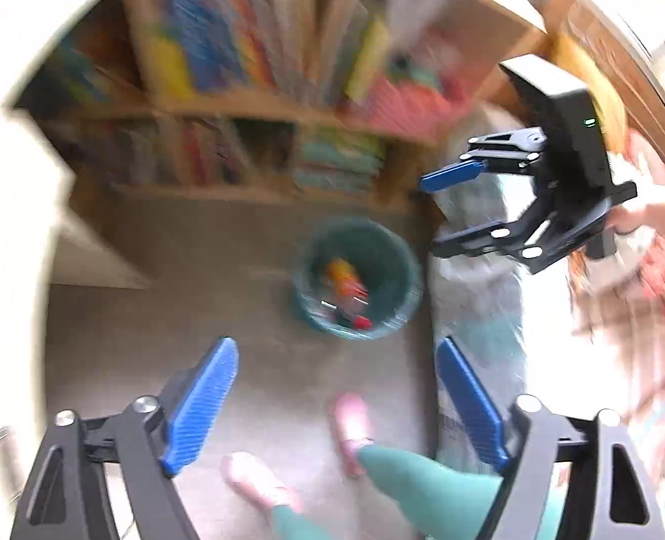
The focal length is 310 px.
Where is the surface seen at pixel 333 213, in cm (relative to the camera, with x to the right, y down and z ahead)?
(0.4, -17.3, 94.5)

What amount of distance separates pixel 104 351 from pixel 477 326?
37.61 inches

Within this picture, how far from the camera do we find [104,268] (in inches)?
22.54

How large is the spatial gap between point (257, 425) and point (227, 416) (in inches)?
3.28

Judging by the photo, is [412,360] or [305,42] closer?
[305,42]

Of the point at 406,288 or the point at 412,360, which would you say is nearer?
the point at 406,288

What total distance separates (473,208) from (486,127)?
184 millimetres

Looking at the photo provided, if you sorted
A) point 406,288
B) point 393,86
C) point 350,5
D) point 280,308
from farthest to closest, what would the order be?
point 280,308, point 406,288, point 393,86, point 350,5

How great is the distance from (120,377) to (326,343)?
59.5 cm

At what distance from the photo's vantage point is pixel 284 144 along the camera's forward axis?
80.5 centimetres

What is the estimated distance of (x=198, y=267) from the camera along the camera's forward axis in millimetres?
807

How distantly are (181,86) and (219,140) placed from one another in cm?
20.0

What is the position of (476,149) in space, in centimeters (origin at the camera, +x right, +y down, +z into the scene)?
(11.0, -9.3, 20.8)

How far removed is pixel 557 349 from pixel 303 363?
61.4 centimetres

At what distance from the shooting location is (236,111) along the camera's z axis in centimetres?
53.6

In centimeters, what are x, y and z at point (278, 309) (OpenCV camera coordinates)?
(-14.6, 10.5, 82.5)

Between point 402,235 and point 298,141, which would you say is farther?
point 402,235

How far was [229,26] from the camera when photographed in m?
0.371

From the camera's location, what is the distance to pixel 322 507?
0.684m

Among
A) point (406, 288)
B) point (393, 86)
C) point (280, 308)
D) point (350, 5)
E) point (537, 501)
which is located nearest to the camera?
point (537, 501)

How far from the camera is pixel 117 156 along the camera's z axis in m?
0.633

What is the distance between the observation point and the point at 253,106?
1.778ft

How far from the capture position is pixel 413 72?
48.7cm
